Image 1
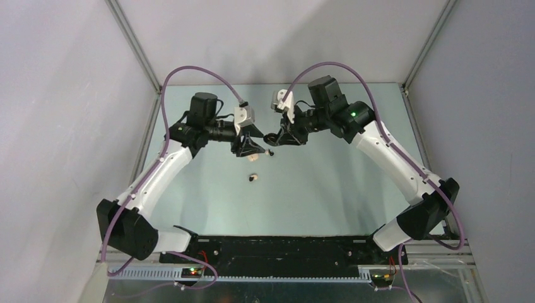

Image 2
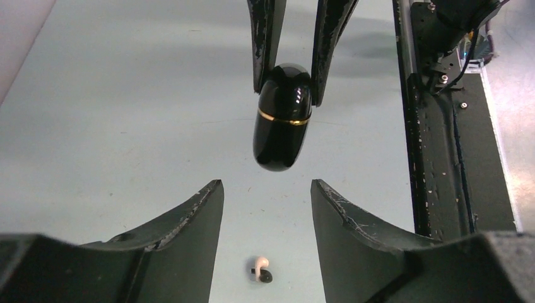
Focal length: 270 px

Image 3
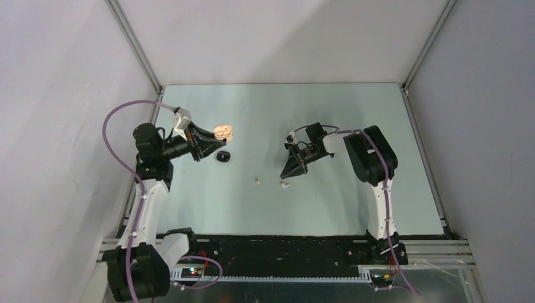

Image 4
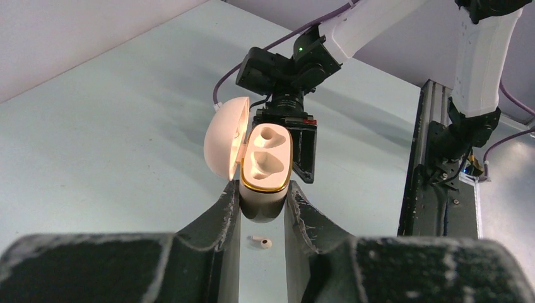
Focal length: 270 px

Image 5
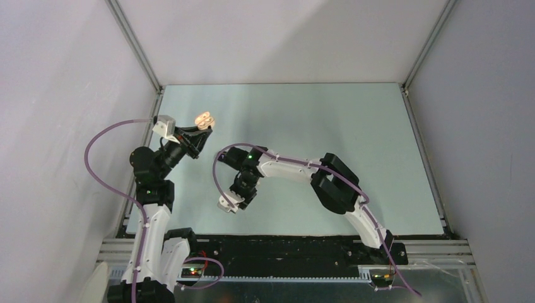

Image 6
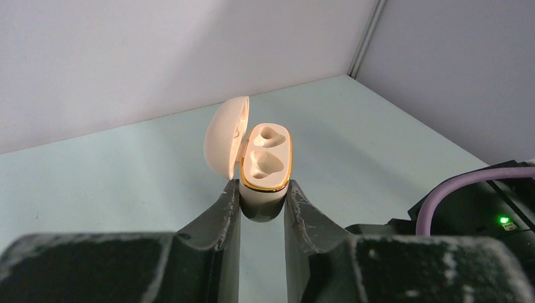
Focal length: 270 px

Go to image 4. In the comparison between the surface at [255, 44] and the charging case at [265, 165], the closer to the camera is the charging case at [265, 165].
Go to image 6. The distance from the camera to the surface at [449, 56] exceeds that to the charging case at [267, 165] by 25.3 inches.
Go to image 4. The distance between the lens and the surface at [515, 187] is 23.4 inches.
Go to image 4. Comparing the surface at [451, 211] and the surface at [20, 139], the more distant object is the surface at [451, 211].
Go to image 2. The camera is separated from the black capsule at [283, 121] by 4.3 inches.
